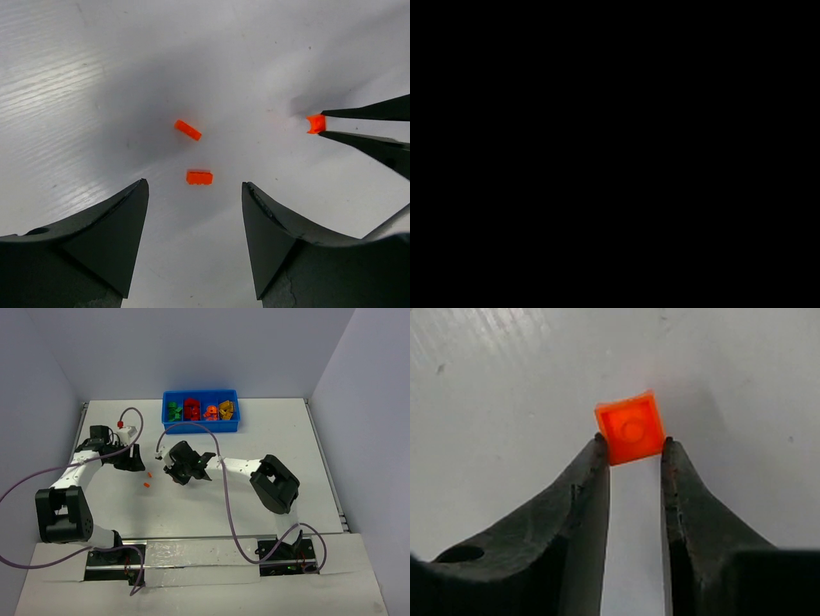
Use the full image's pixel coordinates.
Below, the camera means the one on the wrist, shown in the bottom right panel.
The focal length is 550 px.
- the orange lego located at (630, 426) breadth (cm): 1.6
